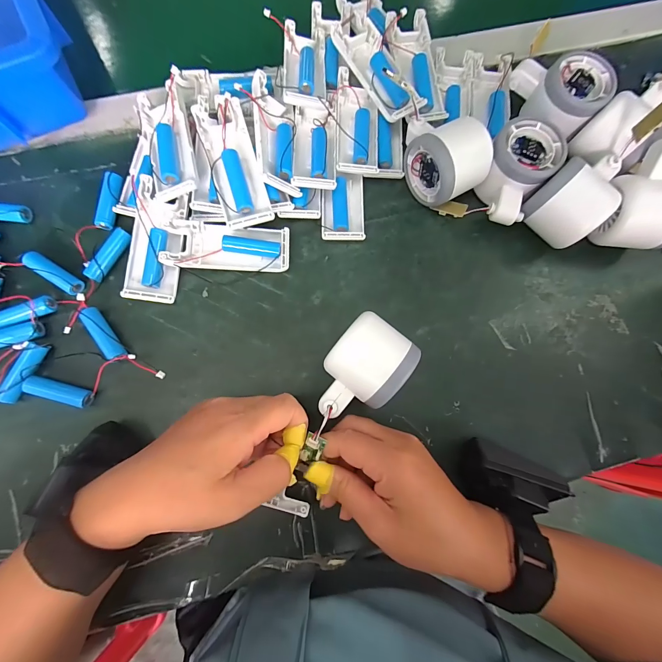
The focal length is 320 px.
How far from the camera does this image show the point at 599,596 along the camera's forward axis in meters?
0.213

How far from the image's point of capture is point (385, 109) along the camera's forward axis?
0.963 feet

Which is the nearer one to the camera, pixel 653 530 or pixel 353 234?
pixel 353 234

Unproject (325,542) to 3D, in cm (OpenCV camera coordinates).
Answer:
(-0.4, 16.7, 25.2)

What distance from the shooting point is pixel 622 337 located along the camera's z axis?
289 mm

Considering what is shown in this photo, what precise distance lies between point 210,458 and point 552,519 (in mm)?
1197

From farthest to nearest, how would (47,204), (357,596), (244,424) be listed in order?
1. (47,204)
2. (357,596)
3. (244,424)

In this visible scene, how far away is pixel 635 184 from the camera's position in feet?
0.858

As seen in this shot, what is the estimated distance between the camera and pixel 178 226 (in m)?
0.274

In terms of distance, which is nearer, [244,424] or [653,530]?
[244,424]

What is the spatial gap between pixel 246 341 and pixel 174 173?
0.151 metres

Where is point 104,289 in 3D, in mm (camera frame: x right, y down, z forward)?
(-195, -36, 275)

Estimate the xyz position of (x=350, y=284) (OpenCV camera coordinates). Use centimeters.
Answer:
(1.7, -4.3, 29.2)

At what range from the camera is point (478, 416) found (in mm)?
273

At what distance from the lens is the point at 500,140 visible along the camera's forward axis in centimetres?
26.6

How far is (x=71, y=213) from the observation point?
288 millimetres

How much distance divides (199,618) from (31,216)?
471mm

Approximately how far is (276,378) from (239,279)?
0.095 m

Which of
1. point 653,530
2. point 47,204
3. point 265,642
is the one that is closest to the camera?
point 265,642

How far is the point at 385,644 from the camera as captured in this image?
0.708ft

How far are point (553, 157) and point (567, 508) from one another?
109.1cm

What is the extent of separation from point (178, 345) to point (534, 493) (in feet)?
0.982
